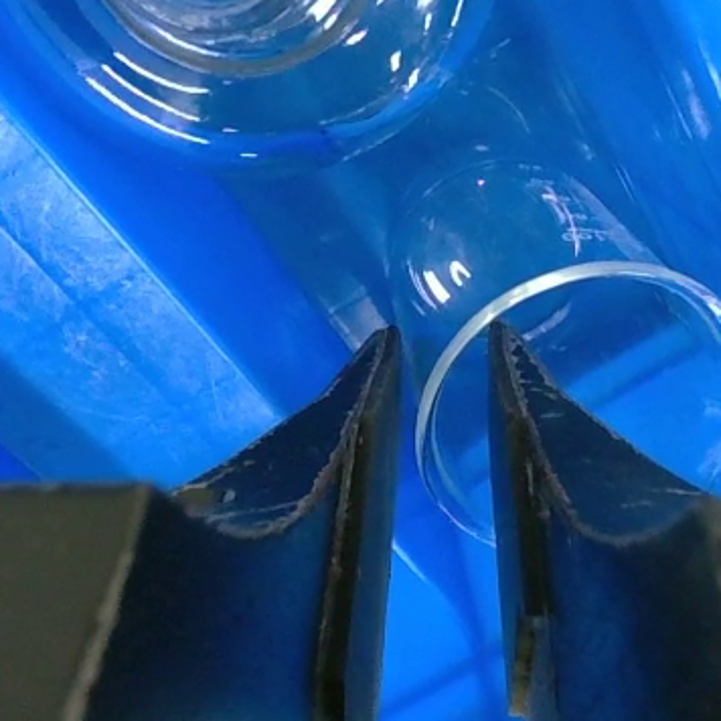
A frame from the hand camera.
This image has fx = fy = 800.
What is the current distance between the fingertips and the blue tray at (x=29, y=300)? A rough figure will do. 0.10 metres
